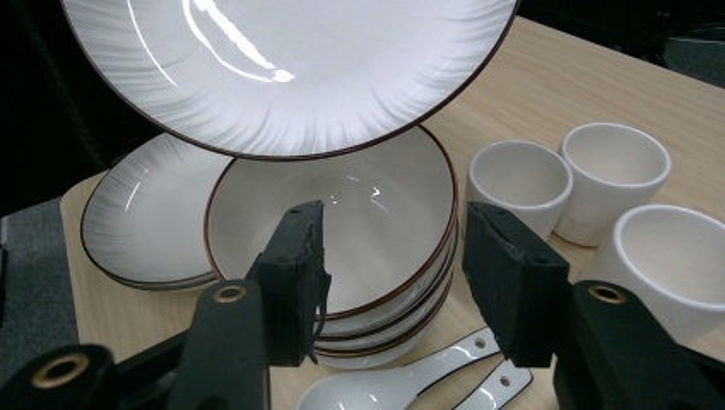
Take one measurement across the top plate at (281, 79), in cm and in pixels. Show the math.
Actual span: about 13.4 cm
Opposite edges: (106, 79), (471, 79)
Span in pixels = 471 - 106 = 365 px
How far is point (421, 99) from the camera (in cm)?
14.2
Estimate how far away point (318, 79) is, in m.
0.16
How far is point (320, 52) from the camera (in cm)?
16.4
